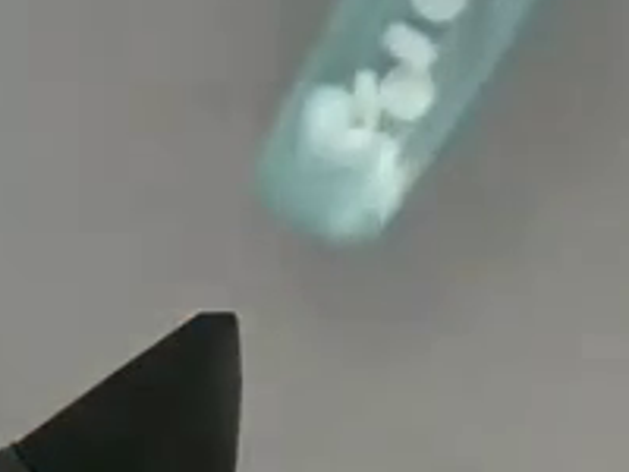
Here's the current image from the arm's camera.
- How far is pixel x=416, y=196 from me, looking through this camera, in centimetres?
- 16.9 centimetres.
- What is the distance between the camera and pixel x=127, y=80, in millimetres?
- 175 millimetres.
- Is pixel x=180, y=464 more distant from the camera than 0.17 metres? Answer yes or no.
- No.
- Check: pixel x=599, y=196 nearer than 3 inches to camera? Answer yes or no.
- No.
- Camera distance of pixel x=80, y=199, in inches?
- 7.4 inches.
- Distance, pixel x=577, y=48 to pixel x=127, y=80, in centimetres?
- 7.5 centimetres.
